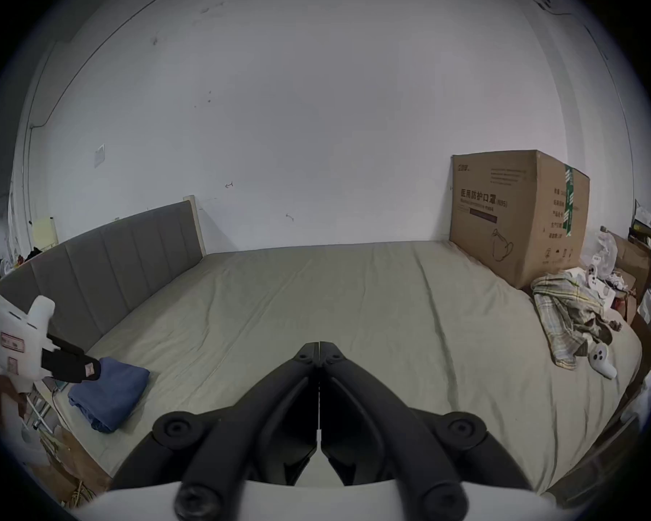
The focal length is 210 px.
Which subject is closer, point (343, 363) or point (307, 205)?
point (343, 363)

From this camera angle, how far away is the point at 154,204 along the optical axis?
1.057m

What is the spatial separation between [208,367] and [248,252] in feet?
2.672

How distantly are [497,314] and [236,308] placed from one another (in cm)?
77.8

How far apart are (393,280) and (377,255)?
0.241 meters

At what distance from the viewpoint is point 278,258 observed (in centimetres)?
97.8

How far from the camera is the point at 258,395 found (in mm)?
64

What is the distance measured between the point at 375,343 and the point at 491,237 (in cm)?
71.6

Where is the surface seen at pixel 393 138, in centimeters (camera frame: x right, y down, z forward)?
(35.6, -63.0, 90.8)

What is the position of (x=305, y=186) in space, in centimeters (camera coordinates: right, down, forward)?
(-10.4, -38.4, 102.3)

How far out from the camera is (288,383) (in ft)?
0.239

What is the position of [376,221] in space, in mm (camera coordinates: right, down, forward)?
(276, -209, 1079)

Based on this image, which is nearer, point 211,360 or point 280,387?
point 280,387

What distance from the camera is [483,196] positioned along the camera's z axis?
2.364 feet

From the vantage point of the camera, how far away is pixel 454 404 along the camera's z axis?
0.825 ft

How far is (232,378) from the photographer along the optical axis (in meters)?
0.344

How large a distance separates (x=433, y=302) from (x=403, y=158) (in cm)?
77.3

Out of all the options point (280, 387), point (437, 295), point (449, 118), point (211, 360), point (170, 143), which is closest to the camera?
point (280, 387)

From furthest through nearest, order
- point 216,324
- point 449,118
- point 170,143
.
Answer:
point 170,143 > point 449,118 > point 216,324

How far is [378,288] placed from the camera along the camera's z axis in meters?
0.652

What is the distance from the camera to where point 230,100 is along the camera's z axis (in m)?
0.832

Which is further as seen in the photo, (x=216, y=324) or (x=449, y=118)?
(x=449, y=118)

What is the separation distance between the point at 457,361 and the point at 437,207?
93.1 cm
